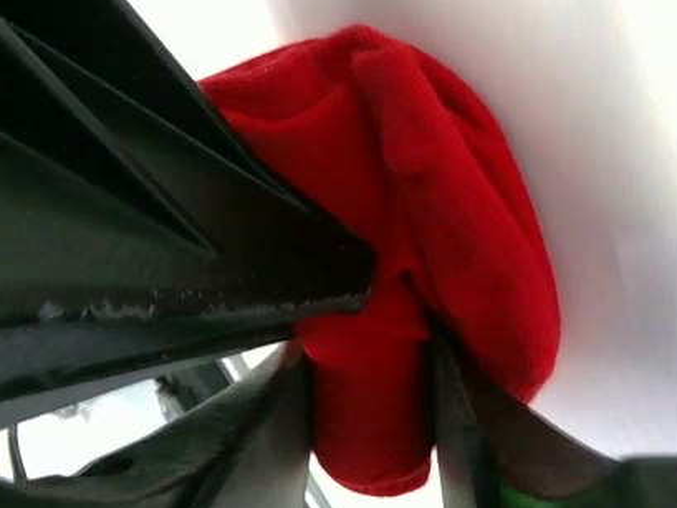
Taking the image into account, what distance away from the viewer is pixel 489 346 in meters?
0.113

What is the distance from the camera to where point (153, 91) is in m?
0.103

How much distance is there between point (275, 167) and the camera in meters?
0.113

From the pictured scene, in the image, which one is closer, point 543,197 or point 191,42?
point 543,197

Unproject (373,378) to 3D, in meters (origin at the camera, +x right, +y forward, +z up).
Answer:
(0.007, 0.123, -0.024)

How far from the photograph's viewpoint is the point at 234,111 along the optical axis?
0.379 feet

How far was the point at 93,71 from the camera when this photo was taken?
0.102 m

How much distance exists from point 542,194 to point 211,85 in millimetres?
61

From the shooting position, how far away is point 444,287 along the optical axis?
113mm

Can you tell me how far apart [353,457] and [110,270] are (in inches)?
2.86

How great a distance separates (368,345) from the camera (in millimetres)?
121

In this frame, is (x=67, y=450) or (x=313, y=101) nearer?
(x=313, y=101)

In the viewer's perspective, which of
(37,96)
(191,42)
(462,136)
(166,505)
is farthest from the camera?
(191,42)

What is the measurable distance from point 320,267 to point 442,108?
0.110ft

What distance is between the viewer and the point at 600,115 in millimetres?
94

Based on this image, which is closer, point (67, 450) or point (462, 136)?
point (462, 136)

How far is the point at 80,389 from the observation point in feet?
0.297

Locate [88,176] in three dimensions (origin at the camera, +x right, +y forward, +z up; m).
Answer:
(-0.032, 0.087, 0.010)

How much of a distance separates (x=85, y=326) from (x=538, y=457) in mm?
54

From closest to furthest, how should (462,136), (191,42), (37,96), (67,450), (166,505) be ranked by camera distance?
(166,505), (37,96), (462,136), (191,42), (67,450)

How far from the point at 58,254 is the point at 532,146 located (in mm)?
73

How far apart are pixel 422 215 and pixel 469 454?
4.0 cm

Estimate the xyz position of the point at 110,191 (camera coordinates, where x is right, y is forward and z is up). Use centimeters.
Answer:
(-3.0, 8.8, 0.8)
